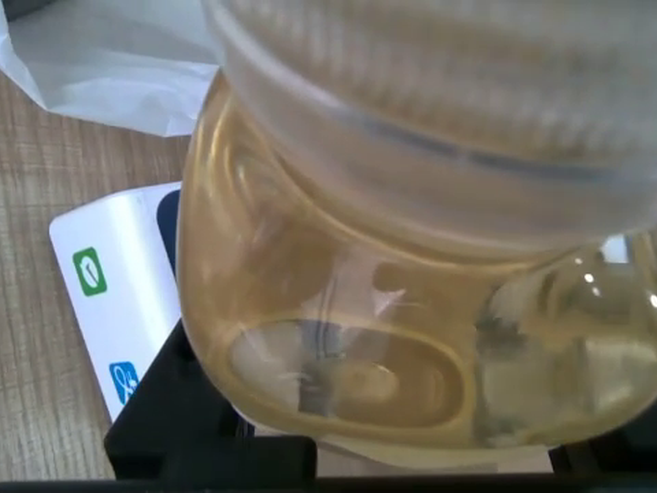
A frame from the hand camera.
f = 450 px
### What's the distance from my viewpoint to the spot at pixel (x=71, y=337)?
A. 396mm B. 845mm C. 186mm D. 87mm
C

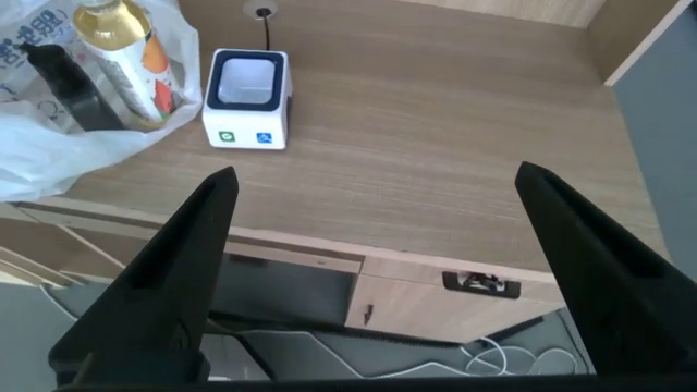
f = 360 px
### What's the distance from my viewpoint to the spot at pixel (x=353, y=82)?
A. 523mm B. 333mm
A

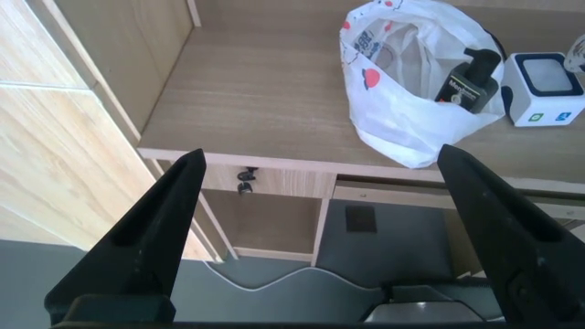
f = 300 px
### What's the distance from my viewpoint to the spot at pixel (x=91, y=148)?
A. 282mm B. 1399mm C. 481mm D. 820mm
C

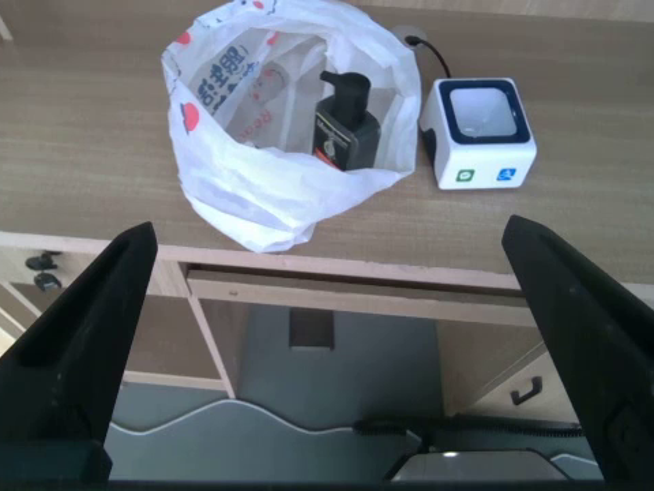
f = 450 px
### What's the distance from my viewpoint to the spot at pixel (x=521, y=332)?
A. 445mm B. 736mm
B

